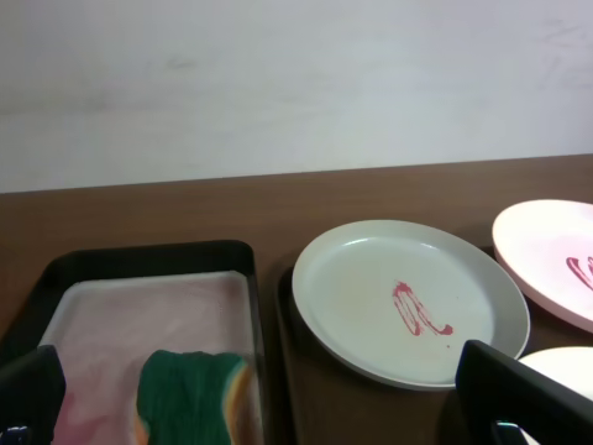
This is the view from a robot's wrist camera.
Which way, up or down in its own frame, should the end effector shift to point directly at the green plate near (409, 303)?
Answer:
down
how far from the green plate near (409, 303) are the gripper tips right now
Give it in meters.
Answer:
0.280
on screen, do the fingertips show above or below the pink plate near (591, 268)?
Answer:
below
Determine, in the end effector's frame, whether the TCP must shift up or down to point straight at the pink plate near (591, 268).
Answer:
down
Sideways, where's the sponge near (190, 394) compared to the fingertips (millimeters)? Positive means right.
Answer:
-44
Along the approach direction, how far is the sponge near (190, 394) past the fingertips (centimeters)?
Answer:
10.4
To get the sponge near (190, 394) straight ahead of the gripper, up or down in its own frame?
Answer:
down
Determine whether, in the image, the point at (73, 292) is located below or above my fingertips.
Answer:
above
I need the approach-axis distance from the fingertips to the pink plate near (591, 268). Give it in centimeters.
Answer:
24.6
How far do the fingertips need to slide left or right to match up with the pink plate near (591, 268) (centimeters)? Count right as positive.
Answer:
+30.9
